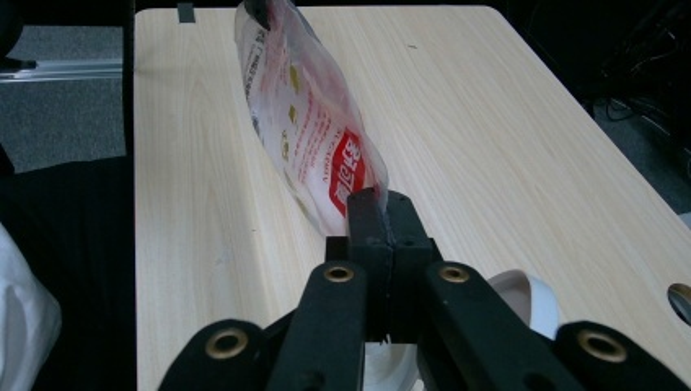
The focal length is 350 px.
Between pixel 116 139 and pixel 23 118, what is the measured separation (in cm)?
28.7

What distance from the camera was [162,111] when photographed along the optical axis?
1.280ft

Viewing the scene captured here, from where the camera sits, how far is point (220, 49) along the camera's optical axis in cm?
45.8

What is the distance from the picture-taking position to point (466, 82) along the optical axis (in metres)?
0.507

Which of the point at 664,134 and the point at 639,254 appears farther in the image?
the point at 664,134

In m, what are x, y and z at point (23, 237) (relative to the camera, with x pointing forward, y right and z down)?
(0.351, -0.321, 0.040)

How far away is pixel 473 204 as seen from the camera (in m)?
0.390

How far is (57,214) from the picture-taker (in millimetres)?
379

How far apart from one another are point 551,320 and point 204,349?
0.132m

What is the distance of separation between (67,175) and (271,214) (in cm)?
26.7

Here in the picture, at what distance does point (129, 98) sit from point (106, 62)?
101.0 centimetres

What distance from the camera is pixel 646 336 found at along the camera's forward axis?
1.112 feet

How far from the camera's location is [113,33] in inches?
52.79

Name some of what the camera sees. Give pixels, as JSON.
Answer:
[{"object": "red label", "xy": [346, 175]}]

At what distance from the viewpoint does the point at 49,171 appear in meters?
0.416

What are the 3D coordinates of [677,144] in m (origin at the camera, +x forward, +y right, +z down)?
(1.451, 1.376, -0.217)

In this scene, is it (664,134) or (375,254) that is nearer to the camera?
(375,254)

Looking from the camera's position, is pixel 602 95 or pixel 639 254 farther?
pixel 602 95
